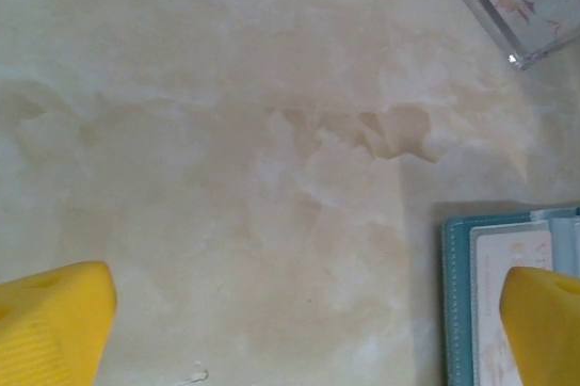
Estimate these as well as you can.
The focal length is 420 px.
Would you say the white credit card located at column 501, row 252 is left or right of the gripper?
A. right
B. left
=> A. right
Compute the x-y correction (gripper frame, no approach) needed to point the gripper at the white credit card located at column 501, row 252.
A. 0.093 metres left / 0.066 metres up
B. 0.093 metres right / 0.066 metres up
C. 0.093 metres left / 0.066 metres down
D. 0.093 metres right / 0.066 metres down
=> D. 0.093 metres right / 0.066 metres down
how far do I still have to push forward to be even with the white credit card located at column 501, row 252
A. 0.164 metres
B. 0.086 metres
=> B. 0.086 metres
